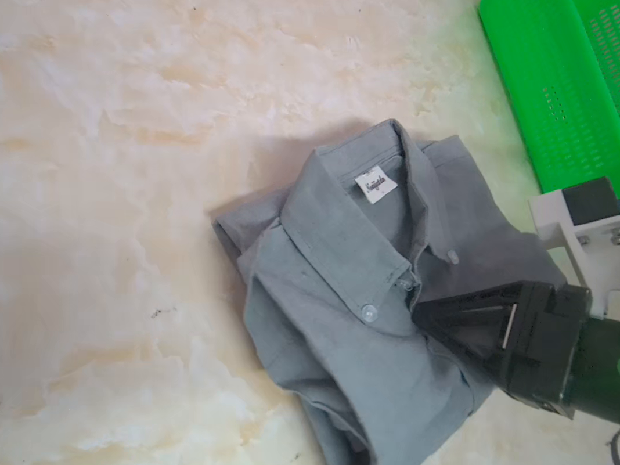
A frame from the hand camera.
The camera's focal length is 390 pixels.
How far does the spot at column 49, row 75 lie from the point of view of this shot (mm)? 242 mm
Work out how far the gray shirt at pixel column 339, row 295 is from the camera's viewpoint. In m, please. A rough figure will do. 0.28 m
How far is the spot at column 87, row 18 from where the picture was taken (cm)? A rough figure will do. 27 cm
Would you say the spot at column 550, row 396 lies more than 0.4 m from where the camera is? no
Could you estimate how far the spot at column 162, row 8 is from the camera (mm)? 310 mm
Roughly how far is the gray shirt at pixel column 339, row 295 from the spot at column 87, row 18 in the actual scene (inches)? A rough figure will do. 10 in
